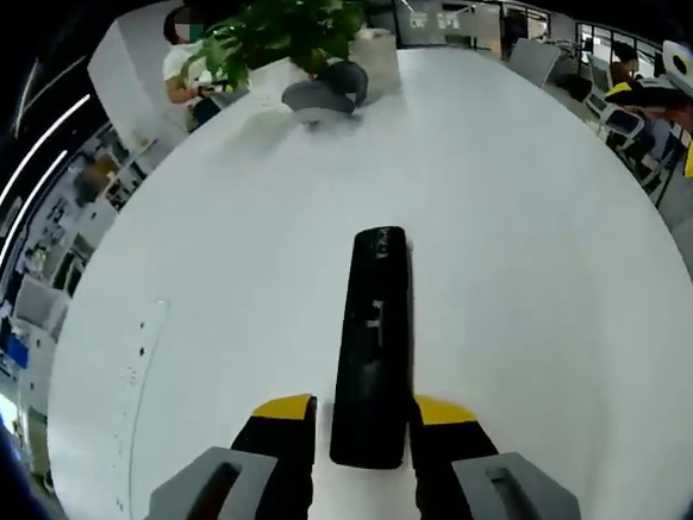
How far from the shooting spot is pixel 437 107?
0.360 m

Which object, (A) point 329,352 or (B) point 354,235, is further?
(B) point 354,235

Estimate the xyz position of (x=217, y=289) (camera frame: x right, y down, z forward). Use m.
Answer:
(-0.128, 0.028, 0.225)

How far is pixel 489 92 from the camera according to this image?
0.392 m

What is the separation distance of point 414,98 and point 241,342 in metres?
0.489

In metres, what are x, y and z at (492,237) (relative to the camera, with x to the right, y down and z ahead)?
(0.122, -0.020, 0.186)

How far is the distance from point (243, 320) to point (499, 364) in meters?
0.197

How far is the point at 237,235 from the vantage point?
10.43 inches

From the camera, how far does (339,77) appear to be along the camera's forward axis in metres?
0.381

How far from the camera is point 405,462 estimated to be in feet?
0.360

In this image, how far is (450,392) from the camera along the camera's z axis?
12.9 centimetres

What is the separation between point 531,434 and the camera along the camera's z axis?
94 mm

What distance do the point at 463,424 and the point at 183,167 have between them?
2.261ft

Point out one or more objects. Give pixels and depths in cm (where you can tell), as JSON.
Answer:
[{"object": "white tabletop", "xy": [532, 263], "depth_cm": 16.1}, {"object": "remote control", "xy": [372, 345], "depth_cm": 13.6}, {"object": "leafy plant", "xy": [285, 23]}]

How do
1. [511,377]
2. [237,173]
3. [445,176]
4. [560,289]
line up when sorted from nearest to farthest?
1. [511,377]
2. [560,289]
3. [445,176]
4. [237,173]

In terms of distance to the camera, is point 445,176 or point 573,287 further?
point 445,176

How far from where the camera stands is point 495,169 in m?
0.235

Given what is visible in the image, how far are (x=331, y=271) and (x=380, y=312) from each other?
0.227 ft
